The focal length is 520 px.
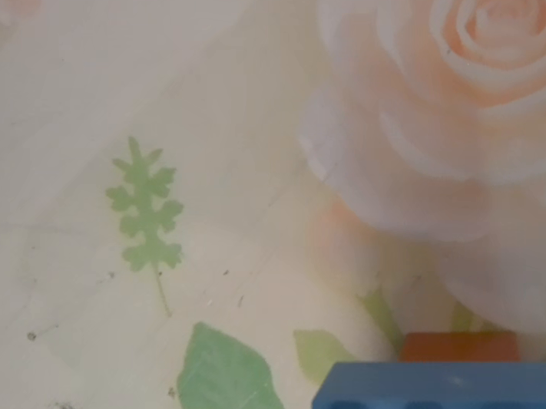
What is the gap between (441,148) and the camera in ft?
0.441

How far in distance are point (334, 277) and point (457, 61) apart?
0.217ft

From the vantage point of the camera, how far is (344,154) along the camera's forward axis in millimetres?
145

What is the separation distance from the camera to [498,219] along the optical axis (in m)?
0.131

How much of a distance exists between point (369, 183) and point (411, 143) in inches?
0.62

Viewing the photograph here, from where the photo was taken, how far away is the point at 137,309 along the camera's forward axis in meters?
0.174

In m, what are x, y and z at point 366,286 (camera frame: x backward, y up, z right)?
(-0.147, -0.022, 0.027)

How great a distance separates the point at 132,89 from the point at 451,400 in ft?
0.386

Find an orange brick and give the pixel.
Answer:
(461, 350)

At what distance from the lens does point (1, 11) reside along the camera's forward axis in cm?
17.5

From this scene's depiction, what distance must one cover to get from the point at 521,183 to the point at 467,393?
5.5 centimetres

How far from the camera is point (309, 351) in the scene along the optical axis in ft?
0.512

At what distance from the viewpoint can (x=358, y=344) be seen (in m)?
0.150

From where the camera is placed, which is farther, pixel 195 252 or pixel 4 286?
pixel 4 286

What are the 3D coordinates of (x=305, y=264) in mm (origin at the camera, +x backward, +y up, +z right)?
(-153, -16, 10)

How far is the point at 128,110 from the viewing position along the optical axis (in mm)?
166

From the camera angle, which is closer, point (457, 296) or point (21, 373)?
point (457, 296)

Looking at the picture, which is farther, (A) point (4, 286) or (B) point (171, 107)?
(A) point (4, 286)
